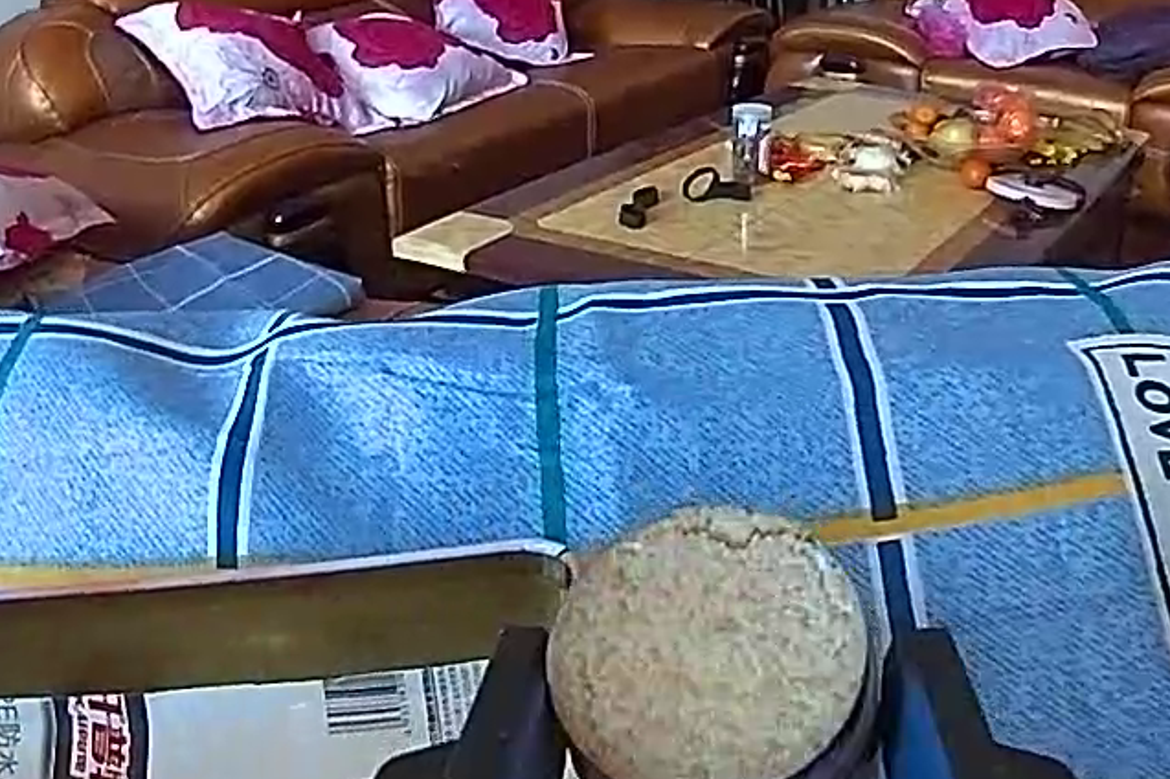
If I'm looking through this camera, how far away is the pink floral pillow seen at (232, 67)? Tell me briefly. Around 200.3 centimetres.
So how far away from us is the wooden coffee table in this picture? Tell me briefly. Depth: 152.5 centimetres.
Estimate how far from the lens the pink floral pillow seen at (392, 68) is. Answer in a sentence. The depth is 231.0 centimetres.
